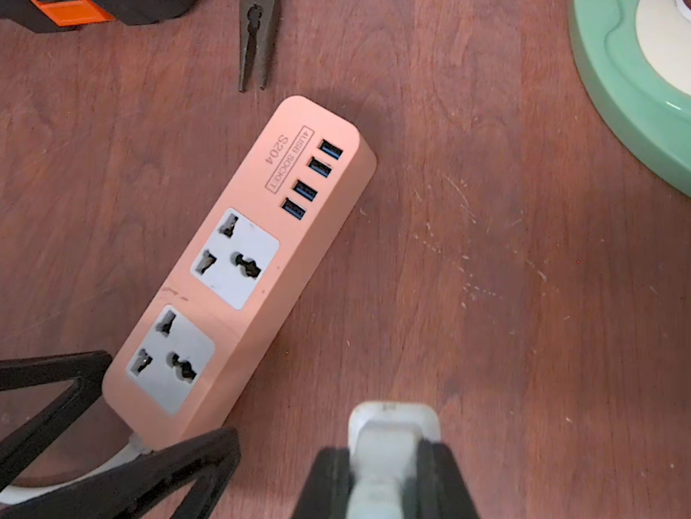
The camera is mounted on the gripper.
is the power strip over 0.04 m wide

Yes

